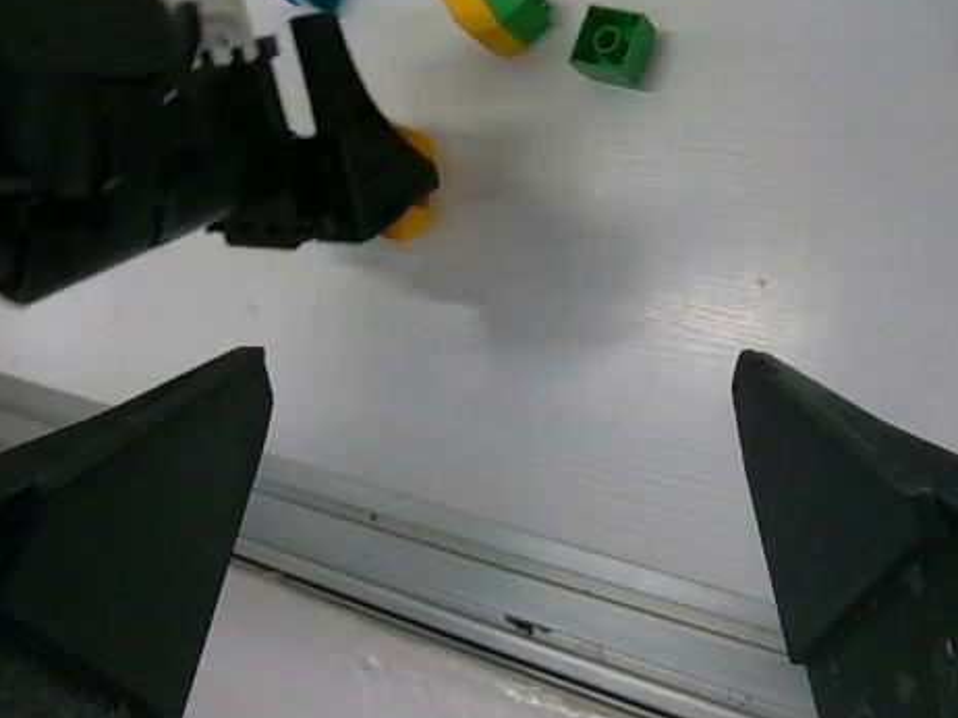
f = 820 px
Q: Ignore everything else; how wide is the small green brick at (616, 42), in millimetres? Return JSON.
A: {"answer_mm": 37}
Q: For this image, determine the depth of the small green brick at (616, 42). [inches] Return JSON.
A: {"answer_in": 15.6}
